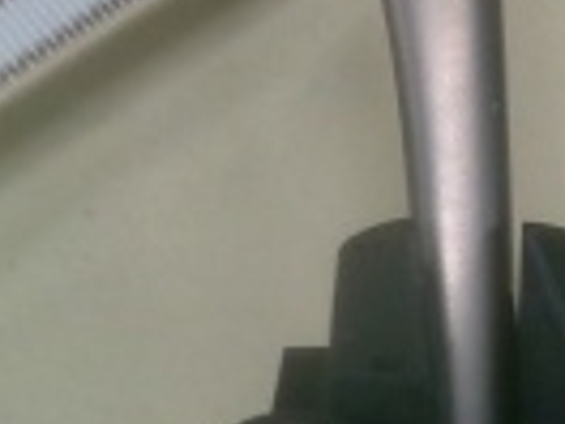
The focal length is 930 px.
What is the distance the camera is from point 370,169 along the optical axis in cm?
16.1

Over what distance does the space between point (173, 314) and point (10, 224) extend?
31mm

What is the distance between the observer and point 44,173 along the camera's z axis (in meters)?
0.161

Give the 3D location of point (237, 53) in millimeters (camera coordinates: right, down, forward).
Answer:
(-7, -28, 167)

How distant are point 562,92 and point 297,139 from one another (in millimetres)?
49

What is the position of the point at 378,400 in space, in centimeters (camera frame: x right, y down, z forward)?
(0.8, 1.6, 7.7)

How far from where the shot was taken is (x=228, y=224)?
0.158 meters

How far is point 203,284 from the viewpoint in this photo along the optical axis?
6.11 inches

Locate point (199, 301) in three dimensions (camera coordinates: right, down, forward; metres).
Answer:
(-0.013, 0.015, 0.154)

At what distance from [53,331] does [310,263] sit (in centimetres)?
4.3

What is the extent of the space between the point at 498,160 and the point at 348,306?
0.023 metres

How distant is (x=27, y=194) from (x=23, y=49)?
29 millimetres

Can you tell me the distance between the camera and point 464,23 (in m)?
0.098

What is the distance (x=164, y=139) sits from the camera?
163 mm

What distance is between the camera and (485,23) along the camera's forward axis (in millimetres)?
99

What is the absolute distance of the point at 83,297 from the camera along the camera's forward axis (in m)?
0.155

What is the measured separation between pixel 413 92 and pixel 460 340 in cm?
2.7

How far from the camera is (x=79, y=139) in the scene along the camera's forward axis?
6.39 inches
